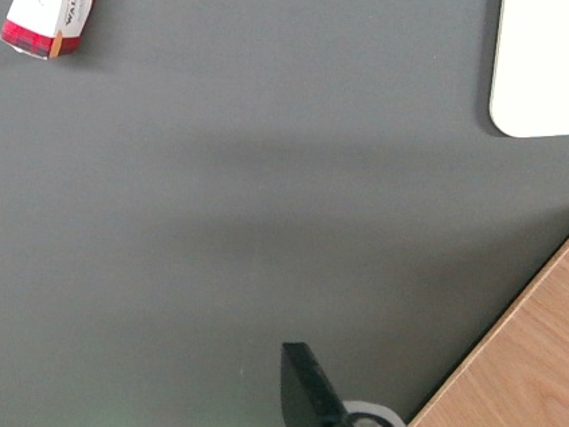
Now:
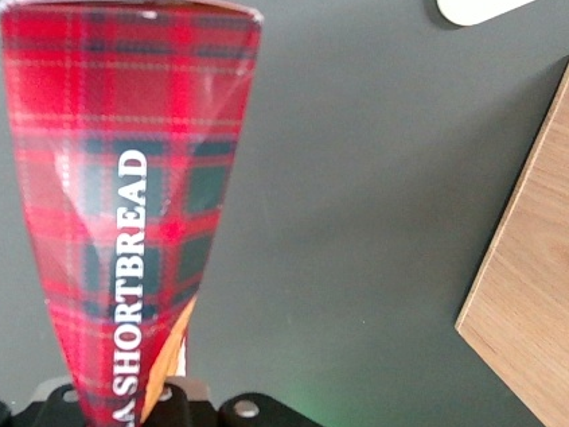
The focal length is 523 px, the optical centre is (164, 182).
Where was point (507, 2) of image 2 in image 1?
[556, 127]
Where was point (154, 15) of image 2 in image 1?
moved
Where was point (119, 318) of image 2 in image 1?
moved
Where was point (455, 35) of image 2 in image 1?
[497, 142]
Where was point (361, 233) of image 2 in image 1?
[341, 306]
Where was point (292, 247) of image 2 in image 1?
[270, 297]
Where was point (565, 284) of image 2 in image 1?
[532, 423]
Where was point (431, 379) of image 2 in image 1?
out of view
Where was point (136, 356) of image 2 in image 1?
moved
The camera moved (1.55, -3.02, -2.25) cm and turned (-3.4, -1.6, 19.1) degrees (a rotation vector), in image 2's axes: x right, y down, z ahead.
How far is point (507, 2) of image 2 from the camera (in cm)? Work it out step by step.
Same point in image 1: (556, 127)
Lens distortion: small
Without the rotation = (556, 127) rotated by (3.4, 1.6, -19.1) degrees = (539, -38)
Parallax in y = -38 - 2 = -40 px
Pixels from centre = -38 - 182 = -220 px
Depth = (focal length * move down - pixels from centre * move ahead) / parallax = (523 * (-3.02) - (-220) * (-2.25)) / (-40) = (-1579.46 - 495) / (-40) = -2074.46 / (-40) = 51.9 cm
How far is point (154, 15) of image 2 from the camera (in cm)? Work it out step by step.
Same point in image 1: it moved, so can't triangulate
Depth ~ 7.7 cm
